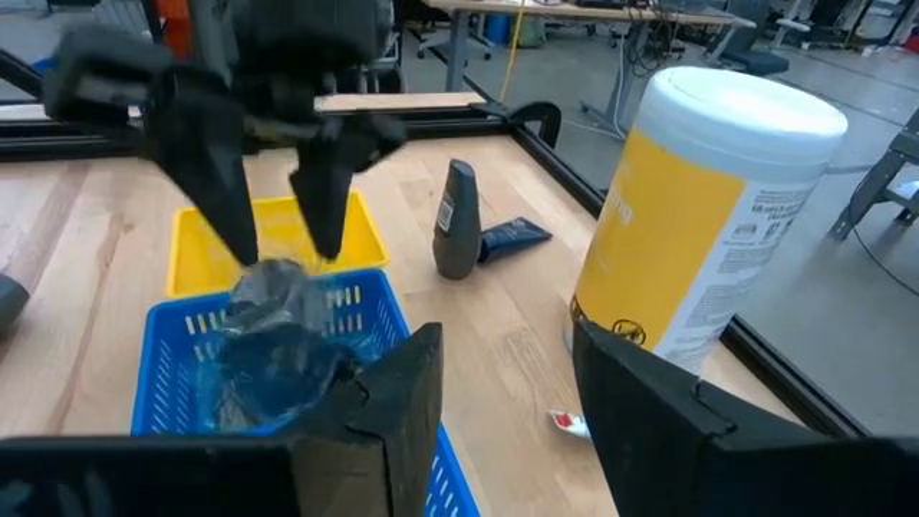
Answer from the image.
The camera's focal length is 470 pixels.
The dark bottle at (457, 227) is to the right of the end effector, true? No.
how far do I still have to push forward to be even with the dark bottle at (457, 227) 28.4 cm.
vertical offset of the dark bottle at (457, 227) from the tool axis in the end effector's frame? Down: 5.5 cm.
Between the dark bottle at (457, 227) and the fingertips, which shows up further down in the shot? The fingertips.
